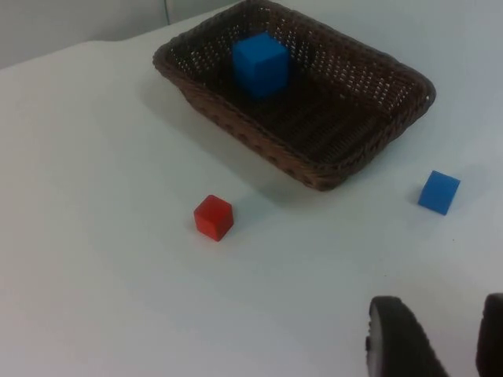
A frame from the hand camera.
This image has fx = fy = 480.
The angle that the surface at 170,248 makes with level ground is 0°.
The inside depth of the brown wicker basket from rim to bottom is 6.0 centimeters.
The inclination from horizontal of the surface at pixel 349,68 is 76°.
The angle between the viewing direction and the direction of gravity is 41°.
